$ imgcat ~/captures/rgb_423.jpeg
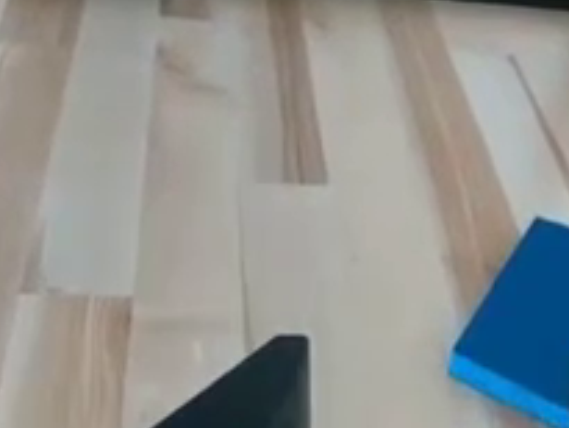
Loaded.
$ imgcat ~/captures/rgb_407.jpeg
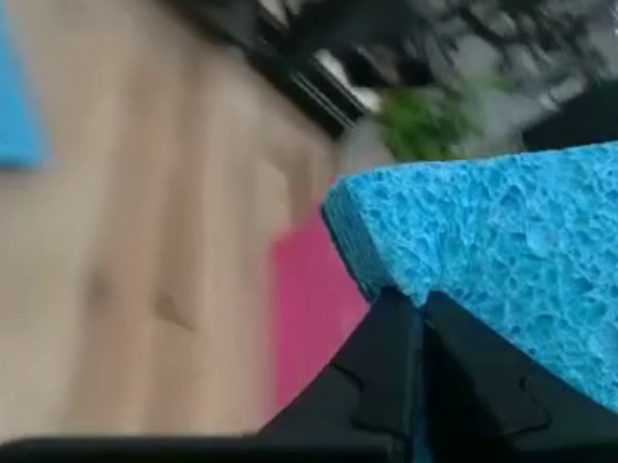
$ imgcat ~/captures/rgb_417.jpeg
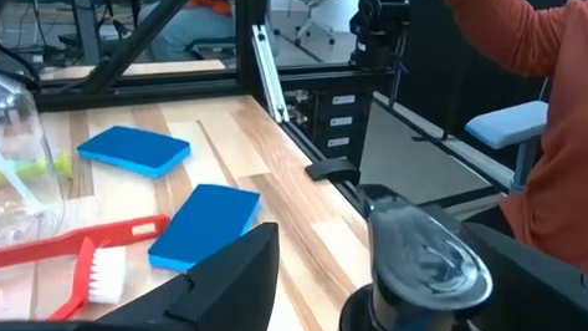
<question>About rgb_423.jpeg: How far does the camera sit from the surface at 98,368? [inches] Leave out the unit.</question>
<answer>13.2</answer>
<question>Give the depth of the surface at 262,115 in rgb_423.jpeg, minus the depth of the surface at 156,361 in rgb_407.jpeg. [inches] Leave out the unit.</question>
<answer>5.2</answer>
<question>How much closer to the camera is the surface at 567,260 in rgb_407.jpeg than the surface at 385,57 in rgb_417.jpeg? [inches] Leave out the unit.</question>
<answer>24.2</answer>
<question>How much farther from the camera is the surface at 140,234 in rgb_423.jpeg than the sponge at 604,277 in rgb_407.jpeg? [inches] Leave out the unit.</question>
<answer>11.2</answer>
